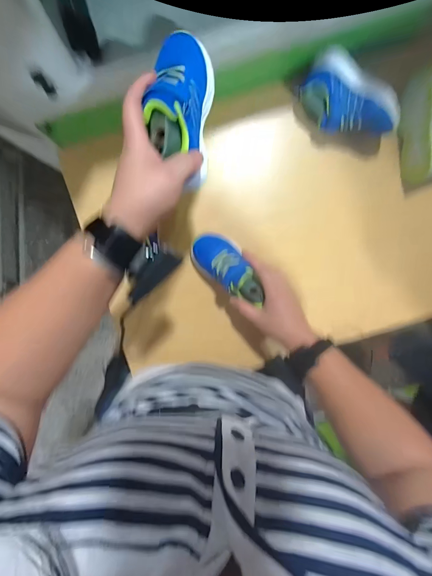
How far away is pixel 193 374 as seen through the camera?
0.41 meters

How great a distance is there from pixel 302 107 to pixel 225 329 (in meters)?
0.40

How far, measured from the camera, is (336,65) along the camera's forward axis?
41.7 centimetres

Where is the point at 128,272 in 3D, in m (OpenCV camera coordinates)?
(-0.093, -0.016, 0.299)

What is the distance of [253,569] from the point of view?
0.14 meters

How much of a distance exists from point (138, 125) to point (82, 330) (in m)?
0.21

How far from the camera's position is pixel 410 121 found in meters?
0.46

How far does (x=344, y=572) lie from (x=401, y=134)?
23.40 inches

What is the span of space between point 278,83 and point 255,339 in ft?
1.41

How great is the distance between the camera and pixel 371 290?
21.06 inches

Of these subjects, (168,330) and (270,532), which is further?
(168,330)

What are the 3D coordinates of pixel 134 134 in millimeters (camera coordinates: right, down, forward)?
(-79, -149, 273)

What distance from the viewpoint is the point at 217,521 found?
0.16m

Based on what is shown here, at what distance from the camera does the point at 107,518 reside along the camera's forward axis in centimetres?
15.0

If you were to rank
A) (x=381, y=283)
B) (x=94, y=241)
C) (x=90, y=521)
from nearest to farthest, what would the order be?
(x=90, y=521) < (x=94, y=241) < (x=381, y=283)

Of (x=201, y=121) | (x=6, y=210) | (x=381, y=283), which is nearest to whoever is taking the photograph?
(x=201, y=121)

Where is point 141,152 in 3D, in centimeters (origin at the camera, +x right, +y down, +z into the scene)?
(-7.2, -13.0, 27.1)

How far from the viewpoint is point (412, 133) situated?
1.513ft

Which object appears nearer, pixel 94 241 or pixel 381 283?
pixel 94 241

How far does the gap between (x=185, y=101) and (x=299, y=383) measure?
40.5 centimetres

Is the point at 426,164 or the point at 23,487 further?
the point at 426,164

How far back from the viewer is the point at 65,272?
255mm

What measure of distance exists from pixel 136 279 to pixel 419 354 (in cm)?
75.1
